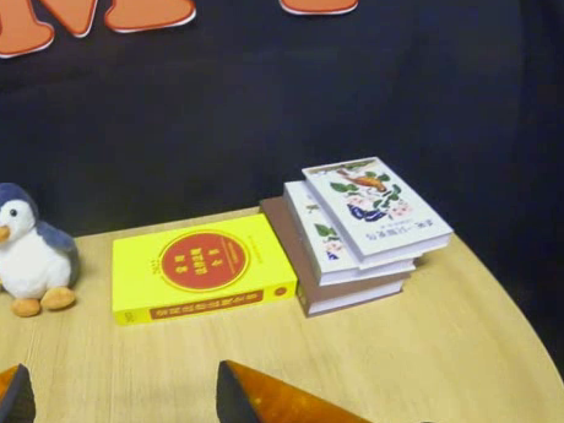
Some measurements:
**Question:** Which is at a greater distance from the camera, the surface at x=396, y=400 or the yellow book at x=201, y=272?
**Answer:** the yellow book at x=201, y=272

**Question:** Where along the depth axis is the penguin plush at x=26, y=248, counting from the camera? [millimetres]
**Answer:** about 479mm

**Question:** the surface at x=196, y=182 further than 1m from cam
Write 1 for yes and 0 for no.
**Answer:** 0

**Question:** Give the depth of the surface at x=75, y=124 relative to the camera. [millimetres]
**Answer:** about 629mm

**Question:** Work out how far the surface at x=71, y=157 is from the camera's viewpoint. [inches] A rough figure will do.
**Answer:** about 26in

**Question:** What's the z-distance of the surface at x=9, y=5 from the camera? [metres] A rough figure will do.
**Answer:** about 0.46m

